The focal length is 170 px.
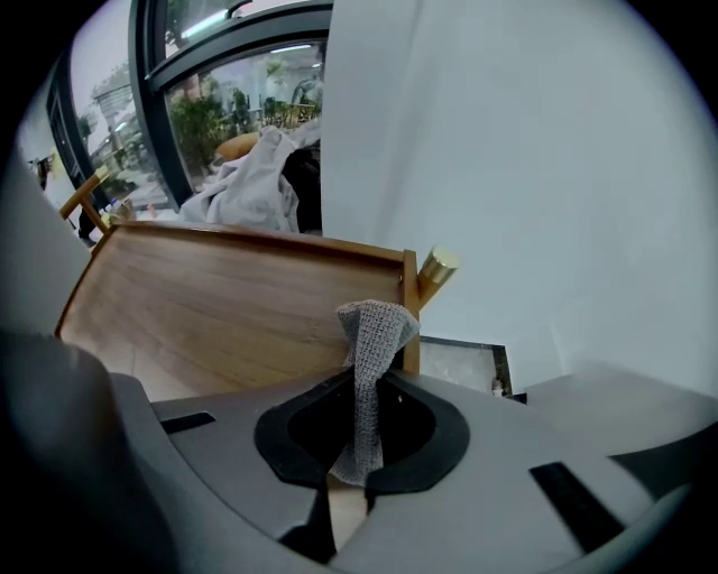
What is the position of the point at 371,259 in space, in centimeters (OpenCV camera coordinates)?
(0.4, -2.4, 15.4)

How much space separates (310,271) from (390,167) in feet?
0.67

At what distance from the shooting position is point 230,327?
0.11 meters

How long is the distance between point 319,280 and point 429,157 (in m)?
0.23

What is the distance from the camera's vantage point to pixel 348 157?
0.22m

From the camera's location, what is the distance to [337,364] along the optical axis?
0.11 metres

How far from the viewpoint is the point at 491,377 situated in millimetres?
744

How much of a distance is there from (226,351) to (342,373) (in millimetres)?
93

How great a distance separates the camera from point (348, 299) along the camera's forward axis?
0.442ft

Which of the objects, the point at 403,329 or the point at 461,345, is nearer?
the point at 403,329

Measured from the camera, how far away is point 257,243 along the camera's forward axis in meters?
0.15

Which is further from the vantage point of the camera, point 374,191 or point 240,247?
point 374,191

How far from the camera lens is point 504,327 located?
615 millimetres

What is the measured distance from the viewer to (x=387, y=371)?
0.291 feet

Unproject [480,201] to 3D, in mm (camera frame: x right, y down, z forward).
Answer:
(193, -144, 241)

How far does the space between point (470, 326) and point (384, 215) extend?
616mm

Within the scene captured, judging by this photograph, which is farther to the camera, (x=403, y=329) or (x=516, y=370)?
(x=516, y=370)

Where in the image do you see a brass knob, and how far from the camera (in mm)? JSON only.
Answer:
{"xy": [436, 269], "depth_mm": 116}
